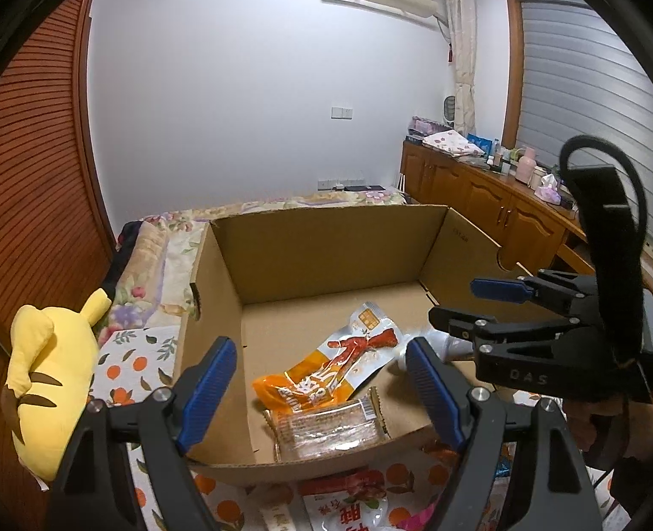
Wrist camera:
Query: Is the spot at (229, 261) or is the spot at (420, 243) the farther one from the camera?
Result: the spot at (420, 243)
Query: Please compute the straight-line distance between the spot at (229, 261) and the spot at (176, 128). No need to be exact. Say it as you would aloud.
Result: one hundred seventy-nine centimetres
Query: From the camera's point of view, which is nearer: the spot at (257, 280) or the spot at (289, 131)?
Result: the spot at (257, 280)
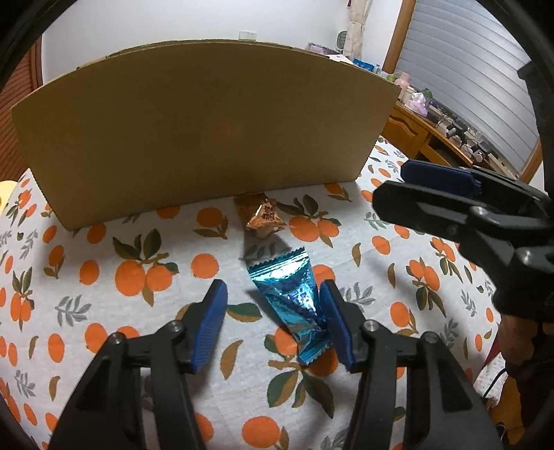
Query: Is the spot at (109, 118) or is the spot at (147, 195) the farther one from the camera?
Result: the spot at (147, 195)
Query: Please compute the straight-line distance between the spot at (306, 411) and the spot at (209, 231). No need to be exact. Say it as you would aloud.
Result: fourteen centimetres
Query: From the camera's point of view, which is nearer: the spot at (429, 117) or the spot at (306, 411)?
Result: the spot at (306, 411)
